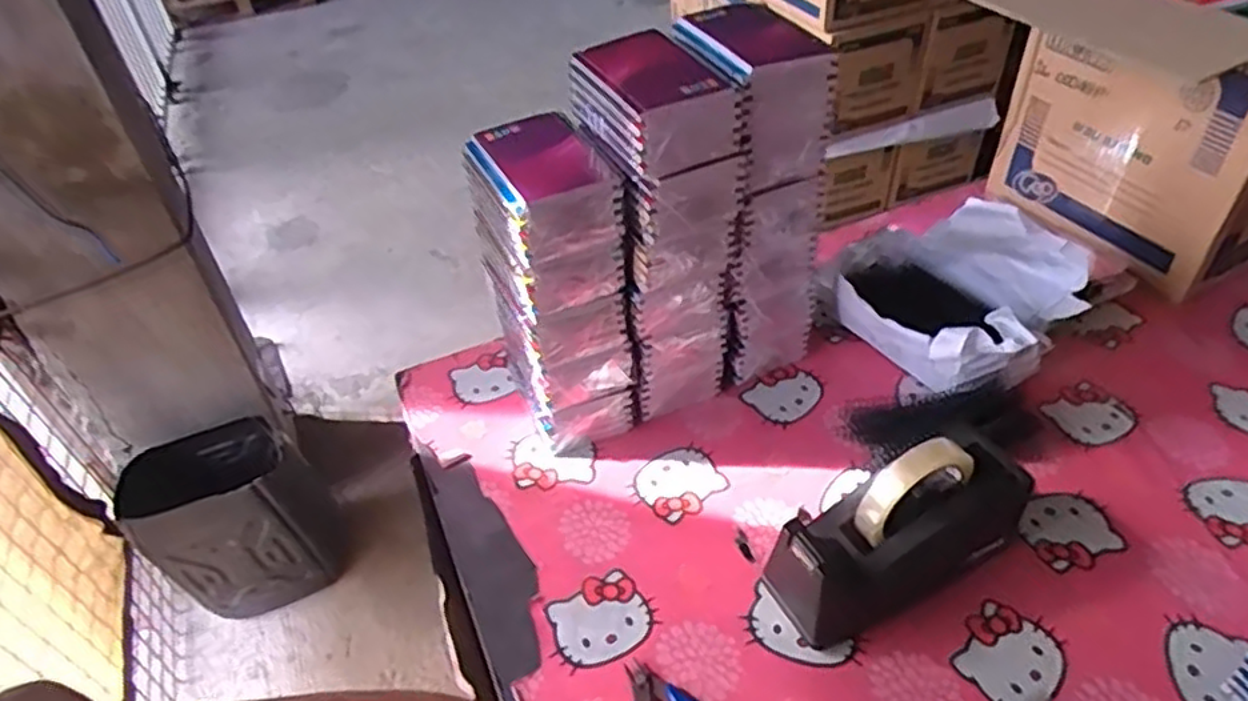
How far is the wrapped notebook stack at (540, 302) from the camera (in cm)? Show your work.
Endpoints: (531, 115), (590, 440)
Real span ≈ 30.4 cm
Span in the image = √((590 − 531)² + (440 − 115)²) = 330 px
Focal length ≈ 800 px
Depth = focal length × real span ÷ span in the image = 800 × 30.4 ÷ 330 = 73.7 cm
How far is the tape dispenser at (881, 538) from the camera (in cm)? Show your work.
Endpoints: (778, 604), (1017, 462)
Real span ≈ 21.9 cm
Span in the image = √((1017 − 778)² + (604 − 462)²) = 278 px
Depth = focal length × real span ÷ span in the image = 800 × 21.9 ÷ 278 = 63.0 cm
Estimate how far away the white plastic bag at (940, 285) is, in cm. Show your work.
Endpoints: (824, 302), (1090, 303)
Real span ≈ 27.3 cm
Span in the image = √((1090 − 824)² + (303 − 302)²) = 266 px
Depth = focal length × real span ÷ span in the image = 800 × 27.3 ÷ 266 = 82.1 cm
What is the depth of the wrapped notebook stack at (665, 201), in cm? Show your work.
Endpoints: (634, 32), (714, 394)
Real span ≈ 34.0 cm
Span in the image = √((714 − 634)² + (394 − 32)²) = 371 px
Depth = focal length × real span ÷ span in the image = 800 × 34.0 ÷ 371 = 73.3 cm
